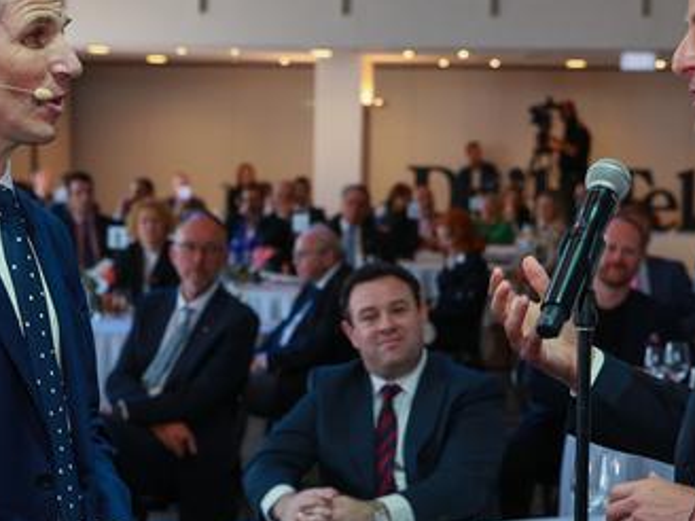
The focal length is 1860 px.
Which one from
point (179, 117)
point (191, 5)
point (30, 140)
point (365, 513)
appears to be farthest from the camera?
point (179, 117)

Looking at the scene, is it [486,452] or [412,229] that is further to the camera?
[412,229]

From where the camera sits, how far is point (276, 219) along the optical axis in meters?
14.5

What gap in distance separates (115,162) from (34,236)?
23.1 metres

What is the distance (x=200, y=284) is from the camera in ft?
24.4

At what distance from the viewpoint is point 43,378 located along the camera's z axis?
2.40 metres

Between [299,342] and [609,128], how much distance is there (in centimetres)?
1606

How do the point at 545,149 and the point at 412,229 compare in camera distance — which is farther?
the point at 545,149

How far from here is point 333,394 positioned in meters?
4.91

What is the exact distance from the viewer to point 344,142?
74.1 feet

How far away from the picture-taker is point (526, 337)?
2389 mm

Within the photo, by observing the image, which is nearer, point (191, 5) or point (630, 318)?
point (630, 318)

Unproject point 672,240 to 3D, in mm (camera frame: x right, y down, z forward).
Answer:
(3590, -222, 20497)

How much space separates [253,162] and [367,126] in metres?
2.17

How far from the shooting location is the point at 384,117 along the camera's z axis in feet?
80.2

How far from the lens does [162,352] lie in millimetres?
7382

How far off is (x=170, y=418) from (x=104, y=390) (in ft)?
4.22

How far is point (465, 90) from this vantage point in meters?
24.4

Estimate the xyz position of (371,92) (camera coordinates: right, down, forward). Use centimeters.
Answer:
(31, -215, 2380)

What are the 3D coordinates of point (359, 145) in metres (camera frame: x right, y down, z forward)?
(0.14, -1.40, 22.56)

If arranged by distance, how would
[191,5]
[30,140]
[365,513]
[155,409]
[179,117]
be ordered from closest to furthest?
[30,140] → [365,513] → [155,409] → [191,5] → [179,117]

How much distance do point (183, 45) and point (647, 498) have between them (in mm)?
18241

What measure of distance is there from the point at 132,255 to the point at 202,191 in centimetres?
1418
